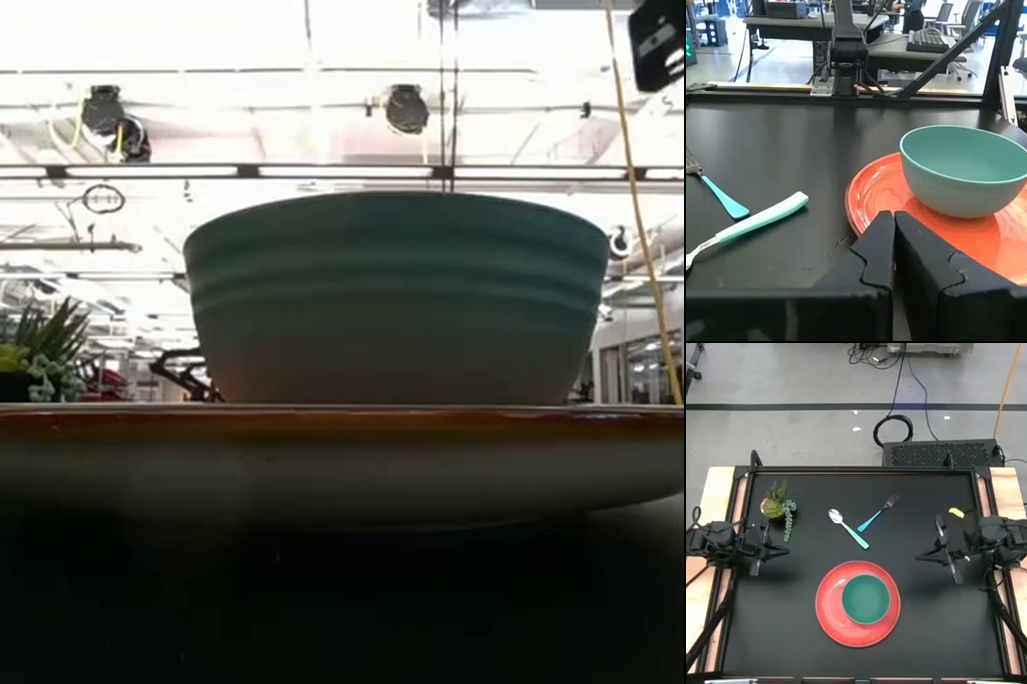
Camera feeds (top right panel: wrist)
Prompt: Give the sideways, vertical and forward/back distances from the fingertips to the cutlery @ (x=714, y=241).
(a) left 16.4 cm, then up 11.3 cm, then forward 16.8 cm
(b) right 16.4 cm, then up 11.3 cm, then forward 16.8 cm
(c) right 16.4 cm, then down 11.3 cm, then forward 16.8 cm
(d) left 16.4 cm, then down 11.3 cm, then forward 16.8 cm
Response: d

